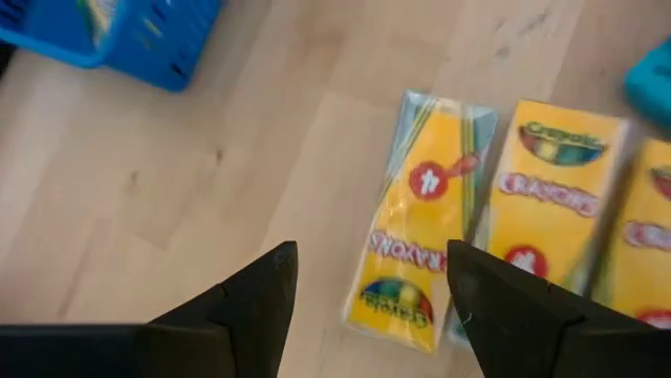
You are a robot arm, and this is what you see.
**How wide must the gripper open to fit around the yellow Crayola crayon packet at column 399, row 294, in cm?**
3.4 cm

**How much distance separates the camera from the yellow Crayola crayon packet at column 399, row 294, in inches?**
5.2 in

